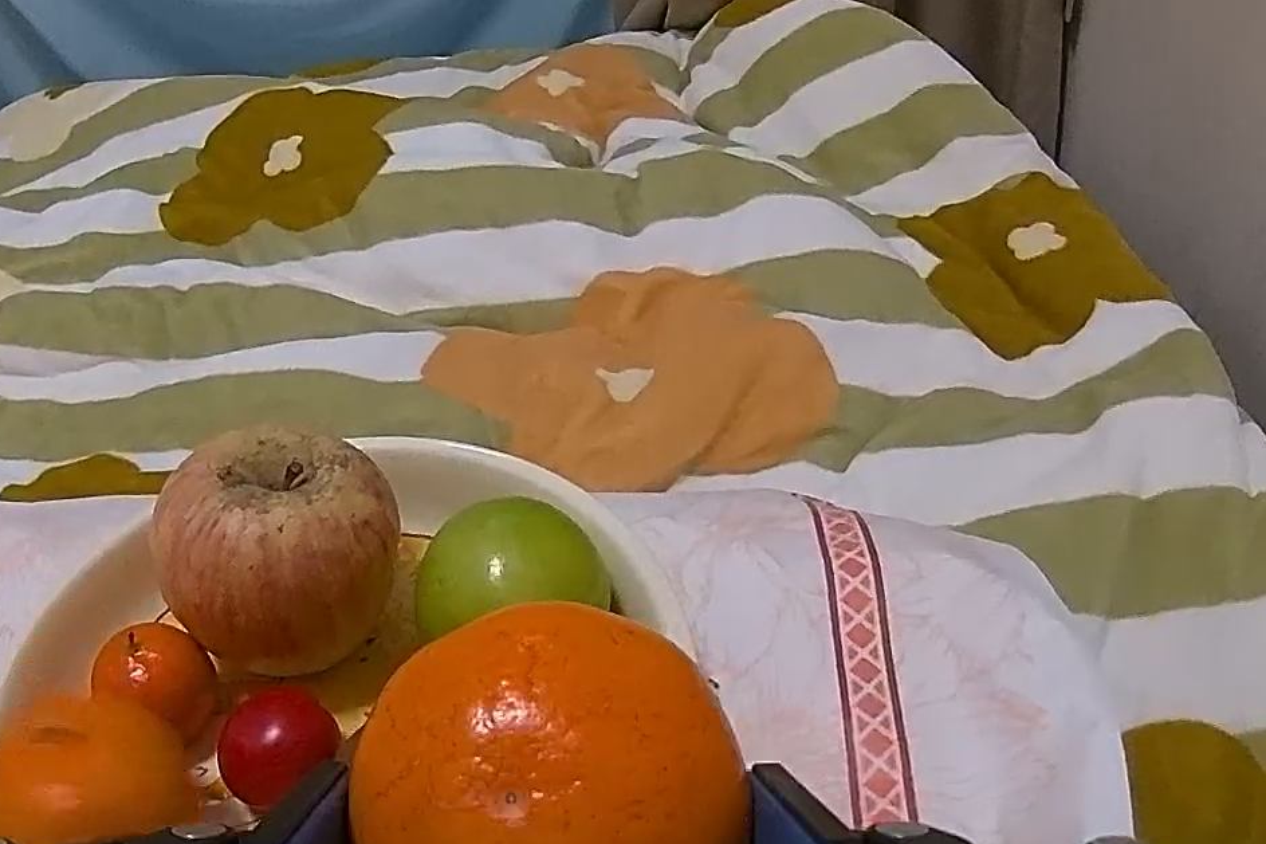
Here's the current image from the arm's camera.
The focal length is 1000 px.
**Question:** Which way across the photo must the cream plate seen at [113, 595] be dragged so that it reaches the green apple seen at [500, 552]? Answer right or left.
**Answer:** right

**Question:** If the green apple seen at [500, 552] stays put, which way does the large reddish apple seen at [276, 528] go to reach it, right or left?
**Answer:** right

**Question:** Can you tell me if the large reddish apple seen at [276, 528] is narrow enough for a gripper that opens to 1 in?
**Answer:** no

